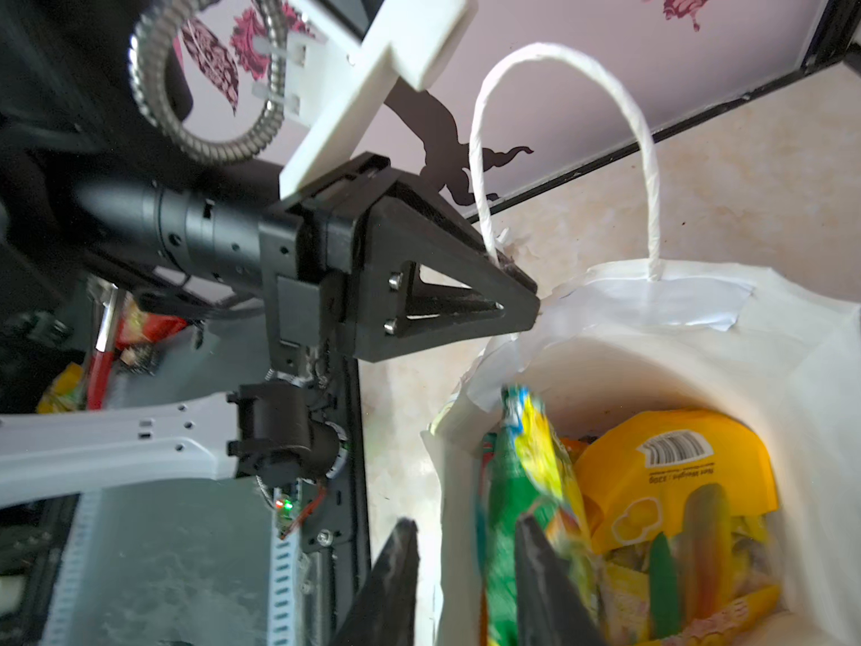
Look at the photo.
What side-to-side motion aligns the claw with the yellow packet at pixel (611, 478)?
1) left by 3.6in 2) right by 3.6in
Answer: 2)
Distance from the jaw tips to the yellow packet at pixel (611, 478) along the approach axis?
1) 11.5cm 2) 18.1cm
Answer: 1)
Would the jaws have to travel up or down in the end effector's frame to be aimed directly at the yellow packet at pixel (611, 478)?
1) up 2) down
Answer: 2)
